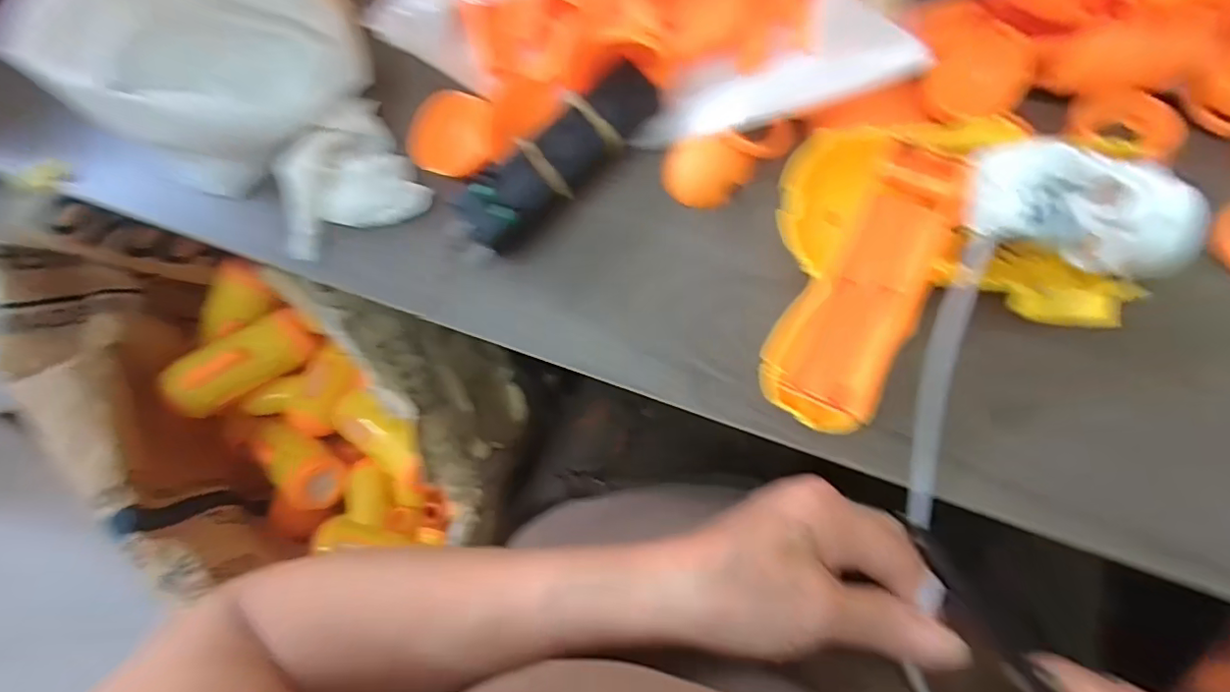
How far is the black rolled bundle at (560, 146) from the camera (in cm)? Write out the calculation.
Edge pixels: (467, 236), (649, 80)
Physical size ≈ 11.4 cm
Apparent size = √((649 − 467)² + (236 − 80)²) = 240 px
Focal length ≈ 550 px
Depth = focal length × physical size ÷ apparent size = 550 × 11.4 ÷ 240 = 26.1 cm
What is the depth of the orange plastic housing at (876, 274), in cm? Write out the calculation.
Edge pixels: (928, 149), (799, 421)
Physical size ≈ 12.7 cm
Apparent size = √((928 − 799)² + (421 − 149)²) = 301 px
Depth = focal length × physical size ÷ apparent size = 550 × 12.7 ÷ 301 = 23.2 cm
